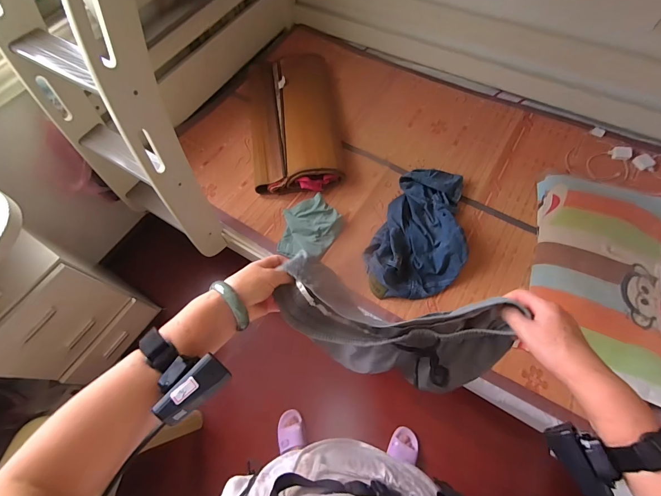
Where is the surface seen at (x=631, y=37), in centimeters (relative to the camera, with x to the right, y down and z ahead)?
(111.8, -78.2, 116.5)

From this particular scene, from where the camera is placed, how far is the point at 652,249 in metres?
0.967

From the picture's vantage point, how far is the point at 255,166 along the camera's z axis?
1.311m

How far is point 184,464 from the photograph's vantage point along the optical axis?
3.677 feet

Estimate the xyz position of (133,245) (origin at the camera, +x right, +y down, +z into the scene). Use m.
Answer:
(-1.006, -0.012, 1.593)

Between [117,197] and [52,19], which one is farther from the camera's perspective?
[117,197]

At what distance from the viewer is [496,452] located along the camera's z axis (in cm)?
113.5

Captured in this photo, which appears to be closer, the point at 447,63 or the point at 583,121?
the point at 583,121

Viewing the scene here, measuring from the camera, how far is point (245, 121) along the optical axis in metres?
1.432

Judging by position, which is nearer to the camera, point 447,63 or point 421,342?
point 421,342

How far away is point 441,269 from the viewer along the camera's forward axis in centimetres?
106.7

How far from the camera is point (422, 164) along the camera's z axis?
1.324 metres

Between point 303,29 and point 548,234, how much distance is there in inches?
64.05

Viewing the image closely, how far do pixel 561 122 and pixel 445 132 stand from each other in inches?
19.43

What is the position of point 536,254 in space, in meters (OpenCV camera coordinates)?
(0.705, 0.020, 1.076)

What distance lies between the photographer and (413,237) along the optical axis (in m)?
1.092

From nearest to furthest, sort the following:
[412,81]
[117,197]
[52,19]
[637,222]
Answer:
[52,19] → [637,222] → [117,197] → [412,81]

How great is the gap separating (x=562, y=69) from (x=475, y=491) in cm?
176.2

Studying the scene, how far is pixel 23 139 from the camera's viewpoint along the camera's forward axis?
3.472ft

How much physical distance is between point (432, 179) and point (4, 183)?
149.2 cm

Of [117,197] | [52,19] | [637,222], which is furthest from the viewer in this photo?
[117,197]

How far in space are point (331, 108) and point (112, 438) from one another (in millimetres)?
1403

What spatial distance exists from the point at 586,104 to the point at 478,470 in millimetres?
1593
